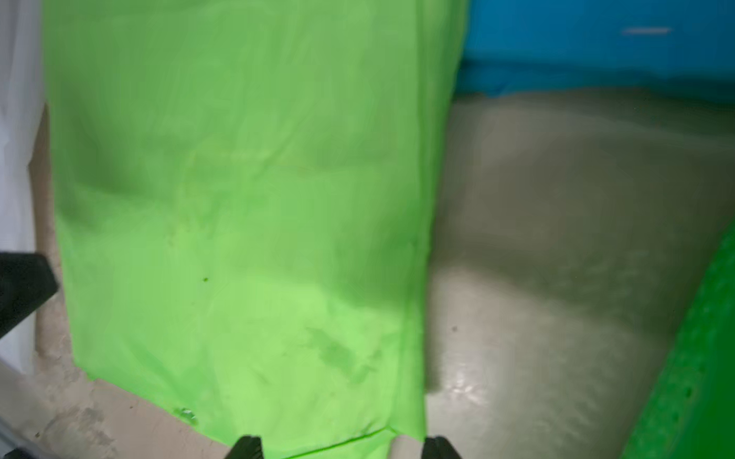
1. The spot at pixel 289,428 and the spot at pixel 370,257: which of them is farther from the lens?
The spot at pixel 289,428
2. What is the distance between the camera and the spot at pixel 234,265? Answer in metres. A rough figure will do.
~0.15 metres
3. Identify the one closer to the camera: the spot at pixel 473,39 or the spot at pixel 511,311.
The spot at pixel 473,39
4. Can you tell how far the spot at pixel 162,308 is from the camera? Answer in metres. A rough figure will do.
~0.17 metres
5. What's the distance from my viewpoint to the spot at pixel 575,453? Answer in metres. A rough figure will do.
~0.15 metres
